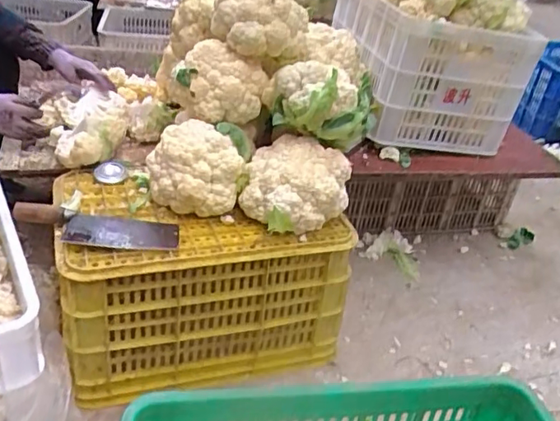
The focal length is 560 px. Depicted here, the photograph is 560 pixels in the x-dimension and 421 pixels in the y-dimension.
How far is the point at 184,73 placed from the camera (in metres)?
1.03

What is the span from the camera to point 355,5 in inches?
58.84

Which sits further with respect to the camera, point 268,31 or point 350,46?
point 350,46

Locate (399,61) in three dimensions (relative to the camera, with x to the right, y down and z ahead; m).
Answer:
(0.268, -0.334, 1.260)

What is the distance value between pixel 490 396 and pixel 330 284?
0.35m

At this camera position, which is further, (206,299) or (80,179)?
(80,179)

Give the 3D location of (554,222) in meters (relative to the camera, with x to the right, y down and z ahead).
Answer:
(0.894, 0.040, 1.868)

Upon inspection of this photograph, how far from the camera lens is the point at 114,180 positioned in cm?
108.8

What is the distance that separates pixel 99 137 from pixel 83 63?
0.788 feet

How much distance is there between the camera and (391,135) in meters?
1.37

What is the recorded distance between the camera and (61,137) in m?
1.12

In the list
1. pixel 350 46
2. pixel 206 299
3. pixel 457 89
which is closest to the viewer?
pixel 206 299

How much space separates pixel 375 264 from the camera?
1.47 m

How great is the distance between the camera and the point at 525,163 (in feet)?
4.86

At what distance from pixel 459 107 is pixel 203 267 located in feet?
2.60

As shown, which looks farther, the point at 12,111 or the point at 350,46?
the point at 350,46

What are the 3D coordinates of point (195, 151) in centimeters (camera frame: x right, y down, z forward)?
(-14.7, -10.3, 97.2)

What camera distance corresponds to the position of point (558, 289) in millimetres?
1496

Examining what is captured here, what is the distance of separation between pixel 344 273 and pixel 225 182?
28.0 cm

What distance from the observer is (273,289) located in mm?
997

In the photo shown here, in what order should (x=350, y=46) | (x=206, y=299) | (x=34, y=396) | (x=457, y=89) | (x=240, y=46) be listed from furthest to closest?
(x=457, y=89) > (x=350, y=46) > (x=240, y=46) > (x=206, y=299) > (x=34, y=396)

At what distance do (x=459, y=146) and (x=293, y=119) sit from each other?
1.928ft

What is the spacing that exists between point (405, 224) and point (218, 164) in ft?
2.69
